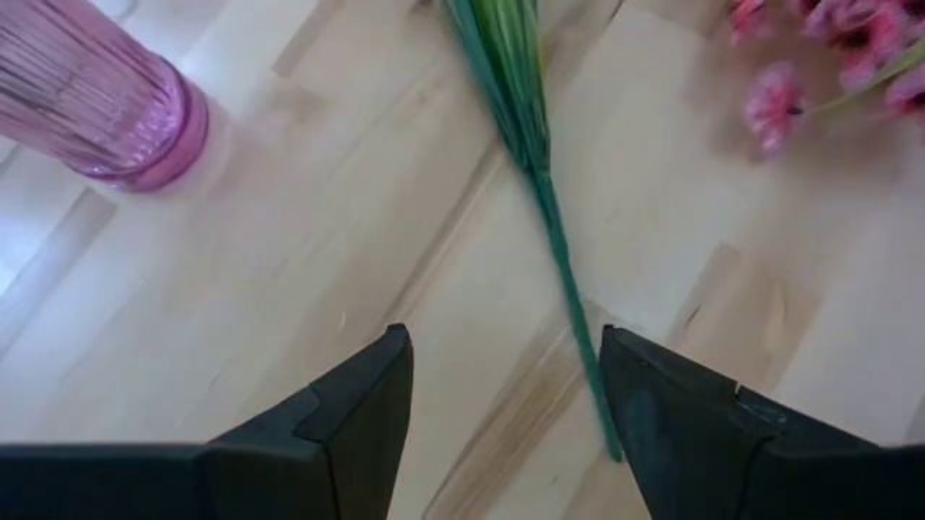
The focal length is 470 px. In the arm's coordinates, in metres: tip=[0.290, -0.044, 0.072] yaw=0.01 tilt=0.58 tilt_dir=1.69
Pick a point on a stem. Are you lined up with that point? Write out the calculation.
Stem: pixel (541, 178)
Where the gripper would land: (507, 356)
Error right in the picture: about 0.015 m
Error up in the picture: about 0.071 m
Picture right, in the arm's axes = (cos(yaw), sin(yaw)) = (cos(0.01), sin(0.01)) = (1.000, 0.010)
Picture up, in the arm's axes = (-sin(yaw), cos(yaw)) = (-0.010, 1.000)
Move = error right * picture right + error up * picture up = 0.015 * (1.000, 0.010) + 0.071 * (-0.010, 1.000) = (0.014, 0.071) m
New position = tip + move = (0.290, -0.044) + (0.014, 0.071) = (0.304, 0.027) m
Length of the move = sqrt(0.014^2 + 0.071^2) = 0.072 m
Lined up (within 0.02 m)? 0.072 >= 0.02, so no
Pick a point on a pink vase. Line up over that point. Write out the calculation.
Pink vase: pixel (101, 107)
Where the gripper would land: (507, 356)
Error right in the picture: about -0.153 m
Error up in the picture: about 0.092 m
Picture right, in the arm's axes = (cos(yaw), sin(yaw)) = (cos(0.01), sin(0.01)) = (1.000, 0.010)
Picture up, in the arm's axes = (-sin(yaw), cos(yaw)) = (-0.010, 1.000)
Move = error right * picture right + error up * picture up = -0.153 * (1.000, 0.010) + 0.092 * (-0.010, 1.000) = (-0.154, 0.090) m
New position = tip + move = (0.290, -0.044) + (-0.154, 0.090) = (0.136, 0.046) m
Length of the move = sqrt((-0.154)^2 + 0.090^2) = 0.178 m
Lined up before the move (within 0.02 m)? 0.178 >= 0.02, so no
